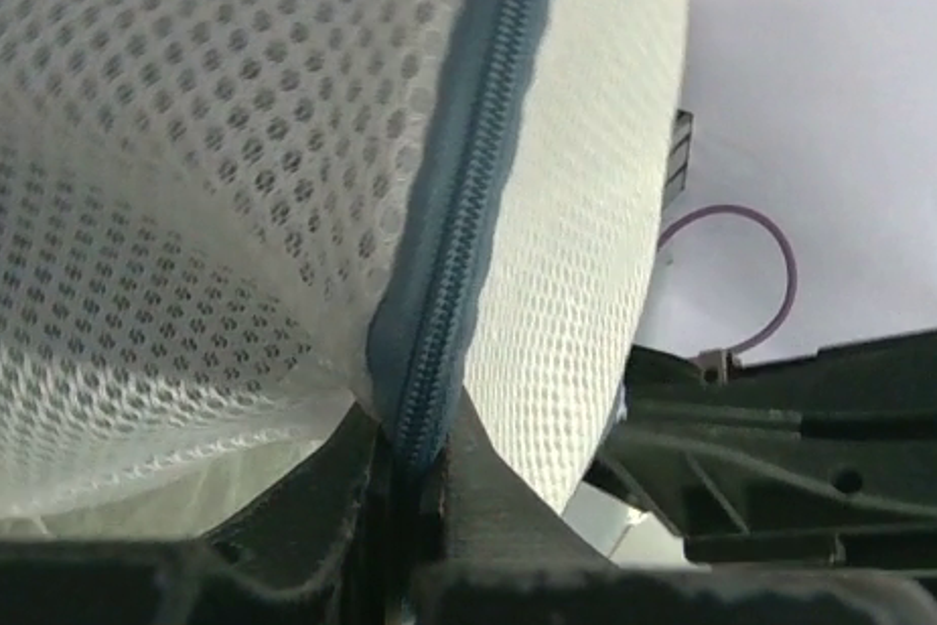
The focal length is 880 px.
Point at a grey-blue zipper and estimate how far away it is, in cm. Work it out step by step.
Position in the image: (422, 321)
Opposite edges: (433, 117), (516, 140)
Size in pixels = sqrt((516 - 433)^2 + (140 - 117)^2) = 86 px
Real size ≈ 1.0 cm
Depth = focal length * real size / size in pixels = 880 * 1.0 / 86 = 10.2 cm
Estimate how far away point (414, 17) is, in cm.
11.2
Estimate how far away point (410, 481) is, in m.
0.097
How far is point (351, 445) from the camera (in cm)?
10.7
